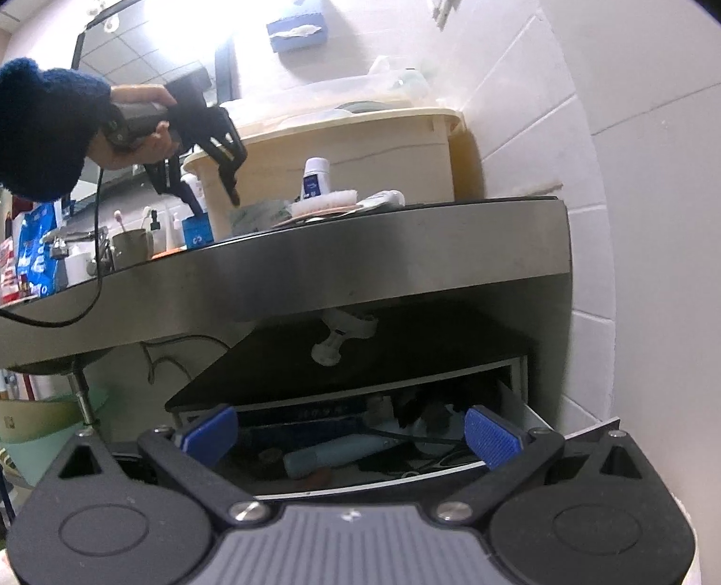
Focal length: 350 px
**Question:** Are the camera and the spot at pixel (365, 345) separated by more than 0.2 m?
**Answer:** Yes.

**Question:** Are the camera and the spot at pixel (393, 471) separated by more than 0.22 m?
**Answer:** Yes.

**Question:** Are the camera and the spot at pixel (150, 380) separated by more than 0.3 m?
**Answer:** Yes.

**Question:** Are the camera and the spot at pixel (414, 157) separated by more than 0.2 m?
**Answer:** Yes.

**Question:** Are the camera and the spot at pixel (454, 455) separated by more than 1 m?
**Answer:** No.

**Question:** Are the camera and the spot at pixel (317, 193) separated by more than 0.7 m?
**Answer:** No.

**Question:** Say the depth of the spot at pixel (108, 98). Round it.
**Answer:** Close to 0.22 m.

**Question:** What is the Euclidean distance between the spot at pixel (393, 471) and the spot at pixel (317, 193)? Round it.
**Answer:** 0.37 m or so.

